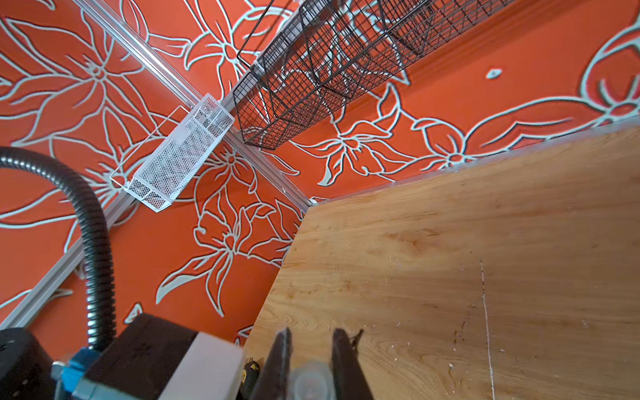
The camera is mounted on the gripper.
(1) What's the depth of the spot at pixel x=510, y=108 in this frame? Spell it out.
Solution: Forty-five centimetres.
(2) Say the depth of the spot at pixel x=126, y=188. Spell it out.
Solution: Fifty-eight centimetres.
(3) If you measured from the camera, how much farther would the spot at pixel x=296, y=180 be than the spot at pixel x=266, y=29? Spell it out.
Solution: Thirty-seven centimetres.
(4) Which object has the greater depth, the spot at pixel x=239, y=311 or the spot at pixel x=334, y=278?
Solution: The spot at pixel x=239, y=311.
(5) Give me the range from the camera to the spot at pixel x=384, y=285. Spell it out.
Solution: Fifty centimetres.
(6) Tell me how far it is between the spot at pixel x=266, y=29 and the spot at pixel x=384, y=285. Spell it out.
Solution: Fifty centimetres.
